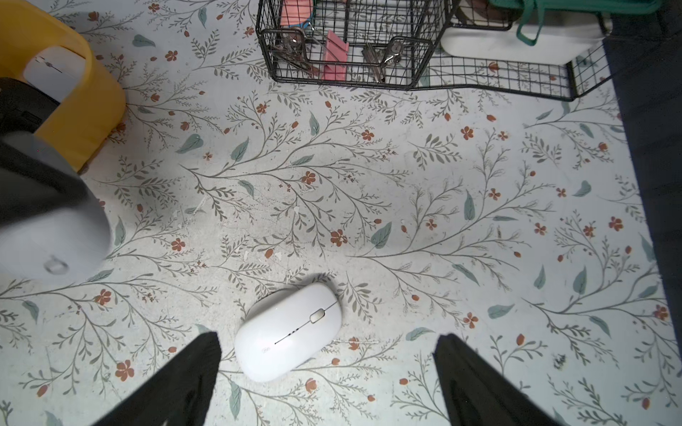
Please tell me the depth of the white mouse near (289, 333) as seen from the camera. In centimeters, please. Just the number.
22.9

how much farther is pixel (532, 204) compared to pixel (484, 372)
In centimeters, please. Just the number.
23.4

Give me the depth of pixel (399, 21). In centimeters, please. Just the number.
34.6

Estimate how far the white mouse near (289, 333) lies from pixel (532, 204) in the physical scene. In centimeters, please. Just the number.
31.8

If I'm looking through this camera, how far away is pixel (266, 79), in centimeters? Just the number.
31.7

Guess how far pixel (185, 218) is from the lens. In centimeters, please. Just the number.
27.3

